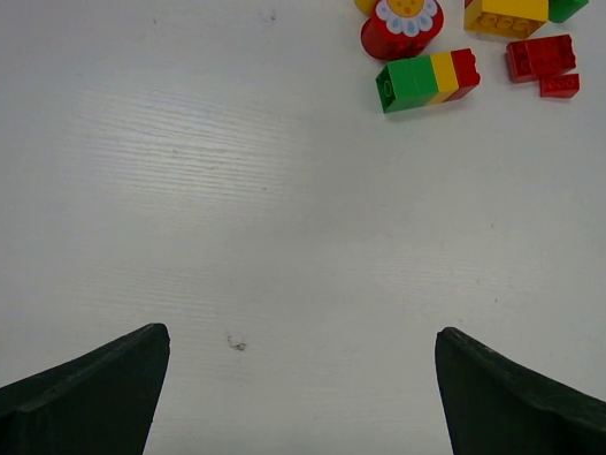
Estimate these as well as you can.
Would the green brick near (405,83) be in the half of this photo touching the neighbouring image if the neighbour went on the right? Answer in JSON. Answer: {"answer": "yes"}
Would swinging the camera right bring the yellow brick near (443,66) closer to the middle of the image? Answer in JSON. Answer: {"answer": "yes"}
